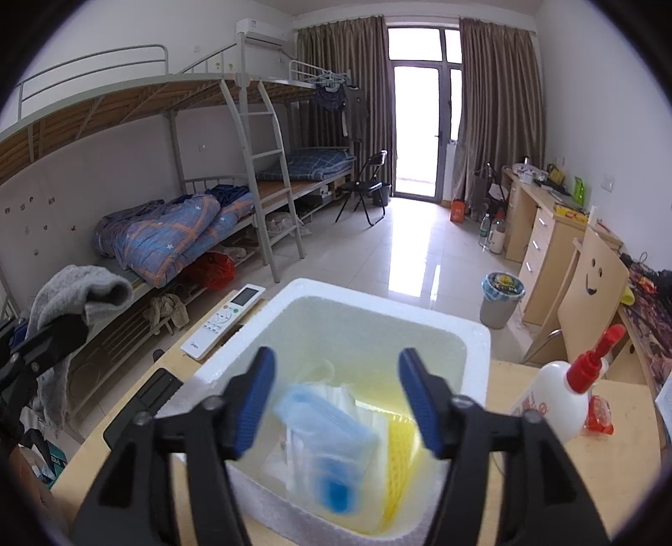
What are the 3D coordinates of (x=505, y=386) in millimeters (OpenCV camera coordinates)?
(236, 140, 283)

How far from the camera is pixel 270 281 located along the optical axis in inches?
71.84

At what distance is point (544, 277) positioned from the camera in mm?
1132

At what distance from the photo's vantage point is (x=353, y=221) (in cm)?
271.9

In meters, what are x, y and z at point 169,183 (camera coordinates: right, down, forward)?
(-1.538, -0.946, 1.880)

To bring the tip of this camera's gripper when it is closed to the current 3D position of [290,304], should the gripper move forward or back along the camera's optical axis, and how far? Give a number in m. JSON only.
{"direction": "forward", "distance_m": 0.076}

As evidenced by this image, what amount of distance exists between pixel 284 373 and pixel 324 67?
389.6cm

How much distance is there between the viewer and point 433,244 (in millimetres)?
2256

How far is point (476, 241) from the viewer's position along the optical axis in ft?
7.533

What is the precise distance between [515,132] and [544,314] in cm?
234.9

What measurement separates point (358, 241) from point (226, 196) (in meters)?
1.233

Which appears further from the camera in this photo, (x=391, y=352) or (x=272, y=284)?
(x=272, y=284)

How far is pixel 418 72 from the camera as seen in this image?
234.7 centimetres

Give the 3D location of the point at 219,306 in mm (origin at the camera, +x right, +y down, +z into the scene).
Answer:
(-217, 39, 446)

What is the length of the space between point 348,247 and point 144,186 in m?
1.939

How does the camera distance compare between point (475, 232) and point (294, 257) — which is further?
point (475, 232)

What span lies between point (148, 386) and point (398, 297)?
1524mm

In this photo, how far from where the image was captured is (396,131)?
9.568 ft

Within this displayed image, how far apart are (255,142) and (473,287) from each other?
2.857 metres

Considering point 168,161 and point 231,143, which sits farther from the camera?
point 231,143

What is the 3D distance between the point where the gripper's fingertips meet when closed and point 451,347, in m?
0.092

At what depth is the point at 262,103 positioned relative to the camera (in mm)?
2607

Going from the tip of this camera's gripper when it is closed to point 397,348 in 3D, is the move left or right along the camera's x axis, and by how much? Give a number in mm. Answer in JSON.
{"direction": "right", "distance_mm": 47}

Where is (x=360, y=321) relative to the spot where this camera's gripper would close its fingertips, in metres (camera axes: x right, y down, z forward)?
(0.018, -0.008, 0.073)

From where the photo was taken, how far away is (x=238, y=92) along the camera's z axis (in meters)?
1.262

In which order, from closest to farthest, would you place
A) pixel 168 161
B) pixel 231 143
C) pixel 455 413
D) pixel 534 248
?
pixel 455 413 < pixel 534 248 < pixel 168 161 < pixel 231 143

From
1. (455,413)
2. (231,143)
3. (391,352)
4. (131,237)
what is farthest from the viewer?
(231,143)
